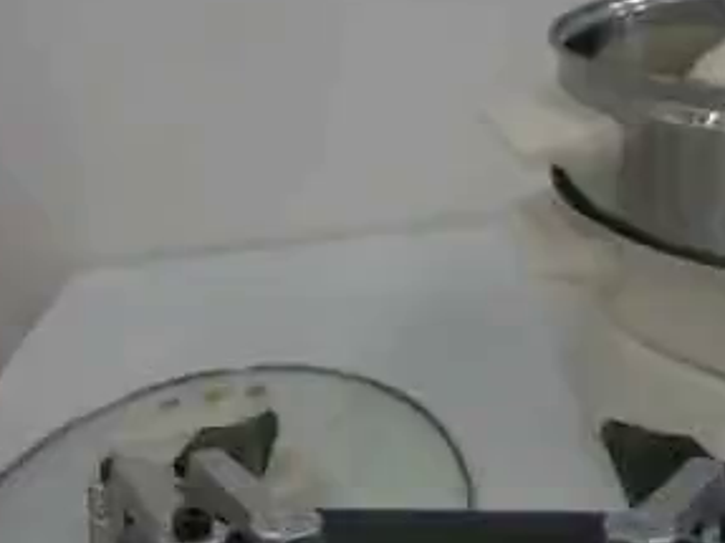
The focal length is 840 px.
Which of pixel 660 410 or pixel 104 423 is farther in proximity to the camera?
pixel 104 423

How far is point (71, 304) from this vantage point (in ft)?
2.392

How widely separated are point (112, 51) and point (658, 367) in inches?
20.54

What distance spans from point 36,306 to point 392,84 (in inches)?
15.89

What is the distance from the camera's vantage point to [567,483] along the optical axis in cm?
44.3

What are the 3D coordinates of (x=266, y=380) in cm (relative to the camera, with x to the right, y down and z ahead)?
(-6.4, 7.2, 57.0)

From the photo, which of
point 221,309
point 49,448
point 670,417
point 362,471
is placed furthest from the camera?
point 221,309

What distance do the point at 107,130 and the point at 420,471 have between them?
43.5 cm

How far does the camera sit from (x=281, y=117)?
2.352ft

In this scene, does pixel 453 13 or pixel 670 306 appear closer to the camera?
pixel 670 306

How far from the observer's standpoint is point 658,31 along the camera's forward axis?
0.480 meters

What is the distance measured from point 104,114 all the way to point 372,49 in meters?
0.239

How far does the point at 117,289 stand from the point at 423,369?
0.320 meters

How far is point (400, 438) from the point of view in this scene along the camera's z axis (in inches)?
19.45

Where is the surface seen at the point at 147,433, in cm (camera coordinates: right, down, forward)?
(-13.3, 10.0, 53.1)

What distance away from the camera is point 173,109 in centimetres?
71.9

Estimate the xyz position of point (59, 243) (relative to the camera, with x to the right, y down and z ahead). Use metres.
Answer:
(-0.279, -0.026, 0.783)

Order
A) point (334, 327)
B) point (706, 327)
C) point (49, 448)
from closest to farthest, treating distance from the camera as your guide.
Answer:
point (706, 327) < point (49, 448) < point (334, 327)

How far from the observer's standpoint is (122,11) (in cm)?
68.2

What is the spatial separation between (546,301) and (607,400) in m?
0.180

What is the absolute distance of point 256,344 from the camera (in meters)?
0.621

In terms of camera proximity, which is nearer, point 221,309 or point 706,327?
point 706,327

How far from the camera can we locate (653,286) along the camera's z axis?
1.168ft
